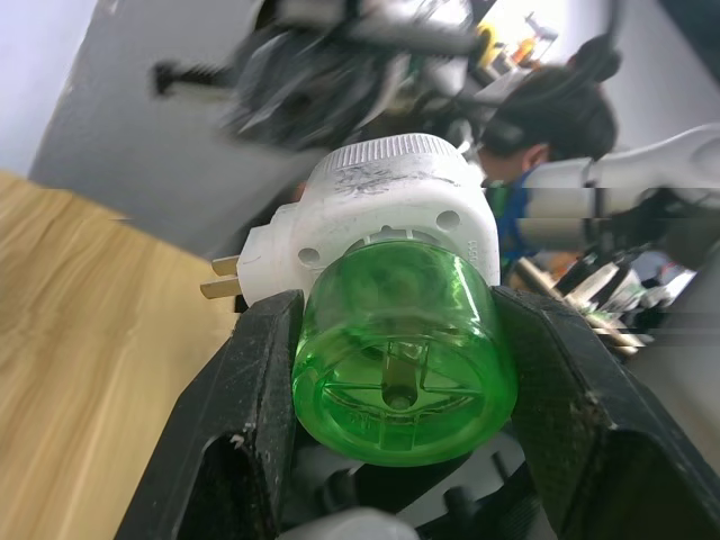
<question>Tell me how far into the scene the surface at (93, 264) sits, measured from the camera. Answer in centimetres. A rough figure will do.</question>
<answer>Roughly 45 centimetres.</answer>
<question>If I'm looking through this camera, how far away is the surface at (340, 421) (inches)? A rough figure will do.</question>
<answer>4 inches, roughly.</answer>
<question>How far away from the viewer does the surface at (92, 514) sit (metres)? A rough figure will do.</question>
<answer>Around 0.29 metres.</answer>
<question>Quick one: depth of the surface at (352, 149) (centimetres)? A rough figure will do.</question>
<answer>The depth is 13 centimetres.</answer>
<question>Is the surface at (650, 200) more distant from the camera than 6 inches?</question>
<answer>Yes.</answer>
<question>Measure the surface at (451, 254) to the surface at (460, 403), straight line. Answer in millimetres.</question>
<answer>About 30 millimetres.</answer>
